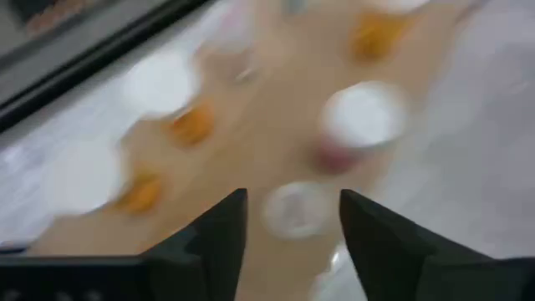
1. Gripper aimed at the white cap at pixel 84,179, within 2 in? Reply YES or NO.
NO.
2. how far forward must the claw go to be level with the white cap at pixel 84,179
About 1.5 in.
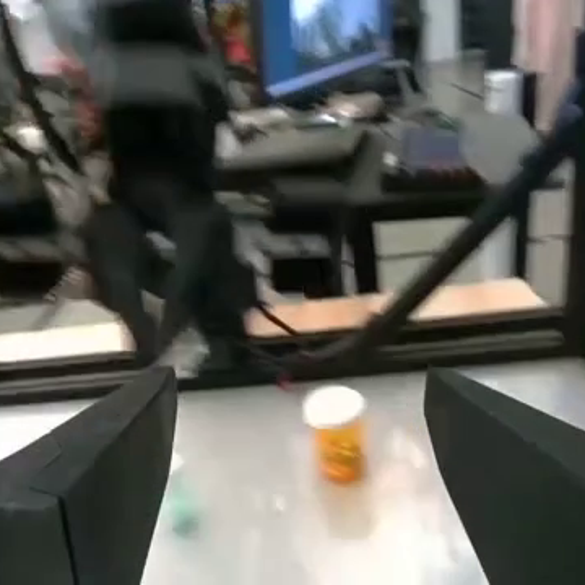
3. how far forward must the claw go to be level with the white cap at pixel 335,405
About 10.2 in.
